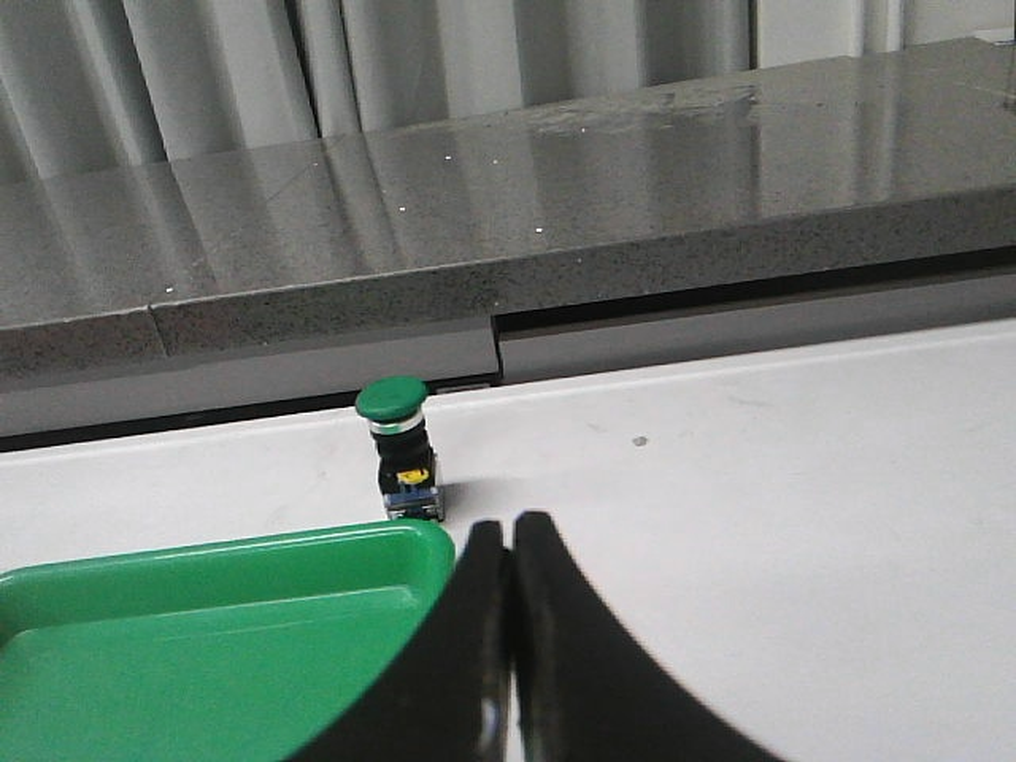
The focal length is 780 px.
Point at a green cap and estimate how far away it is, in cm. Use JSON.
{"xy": [392, 397], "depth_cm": 40.7}
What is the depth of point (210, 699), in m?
0.348
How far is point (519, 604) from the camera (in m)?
0.088
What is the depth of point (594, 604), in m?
0.087
